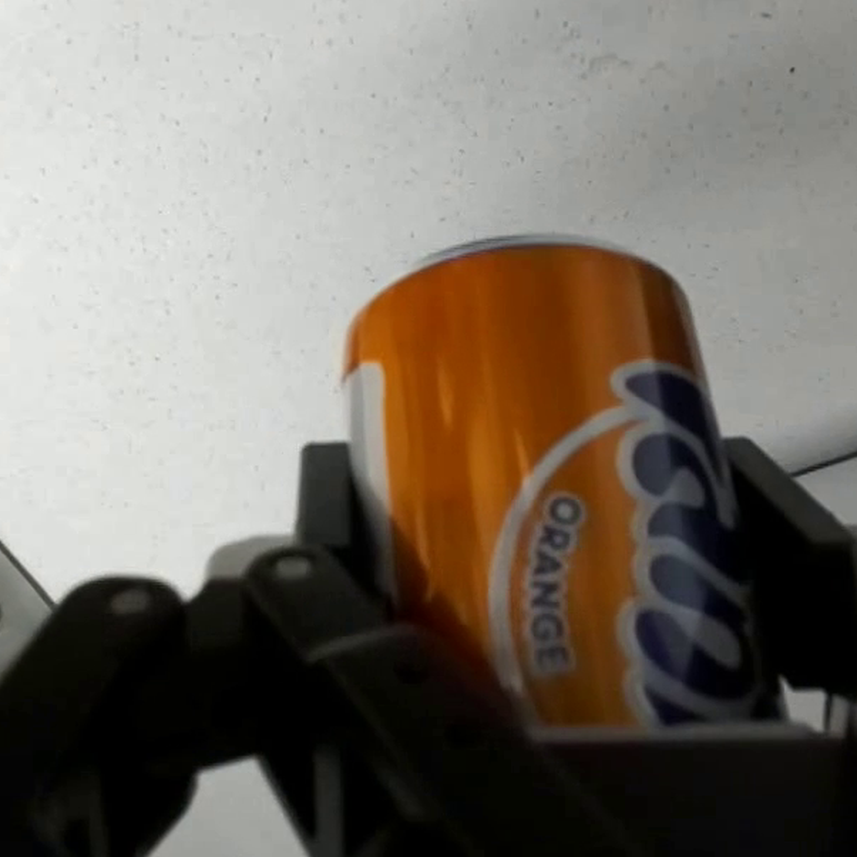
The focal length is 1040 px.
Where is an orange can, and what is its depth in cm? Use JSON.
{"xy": [534, 437], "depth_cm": 13.7}
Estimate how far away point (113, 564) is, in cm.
79.4
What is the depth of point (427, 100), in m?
0.593
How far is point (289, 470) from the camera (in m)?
0.741
